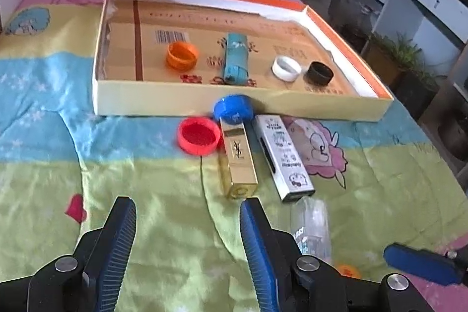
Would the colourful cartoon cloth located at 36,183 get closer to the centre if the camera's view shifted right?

No.

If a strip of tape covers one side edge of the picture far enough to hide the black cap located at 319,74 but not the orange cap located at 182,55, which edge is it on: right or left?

Right.

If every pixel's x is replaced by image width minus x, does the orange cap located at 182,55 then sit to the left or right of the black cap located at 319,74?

Right.

